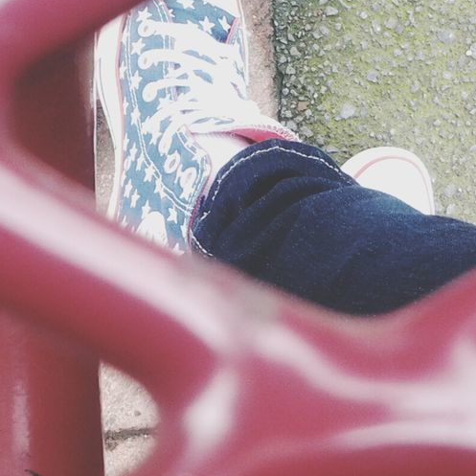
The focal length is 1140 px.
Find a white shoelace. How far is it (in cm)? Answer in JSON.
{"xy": [197, 79], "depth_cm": 86.4}
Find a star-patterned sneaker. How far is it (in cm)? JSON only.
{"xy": [176, 101], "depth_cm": 86.1}
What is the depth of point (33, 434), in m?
0.47
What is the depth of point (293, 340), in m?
0.37
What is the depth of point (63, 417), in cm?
47.7
